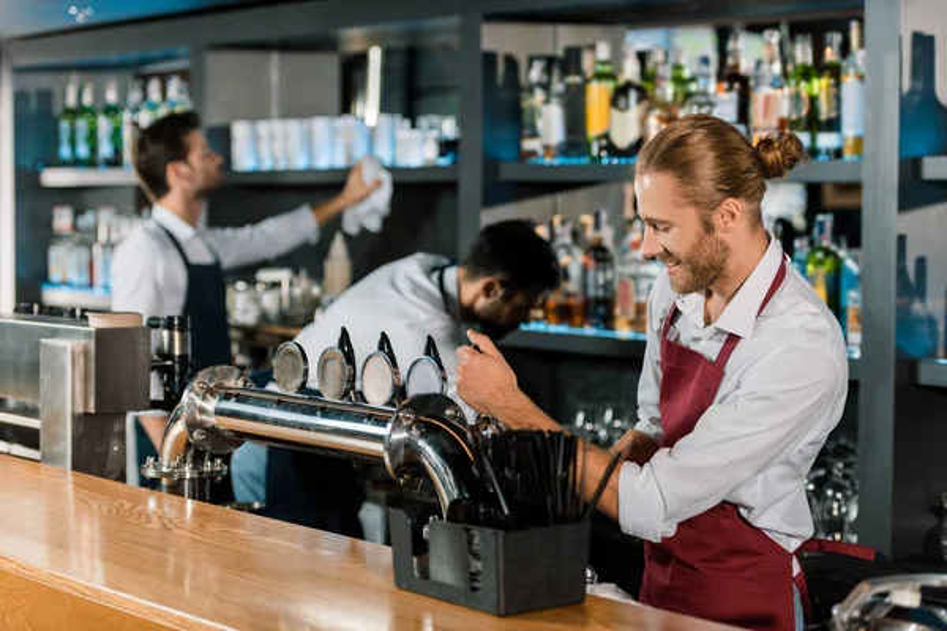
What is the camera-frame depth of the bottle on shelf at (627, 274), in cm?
372.7
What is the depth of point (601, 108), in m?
3.74
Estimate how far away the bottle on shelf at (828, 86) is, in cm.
328.9
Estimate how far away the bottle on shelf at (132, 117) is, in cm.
548.8
